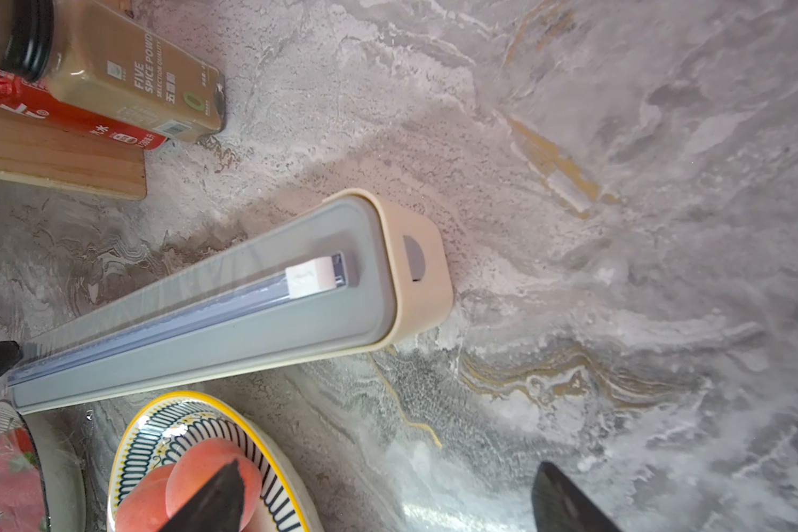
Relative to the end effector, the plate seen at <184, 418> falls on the left.
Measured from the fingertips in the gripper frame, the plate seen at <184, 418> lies 13.4 cm left, 9.7 cm down and 11.3 cm forward.
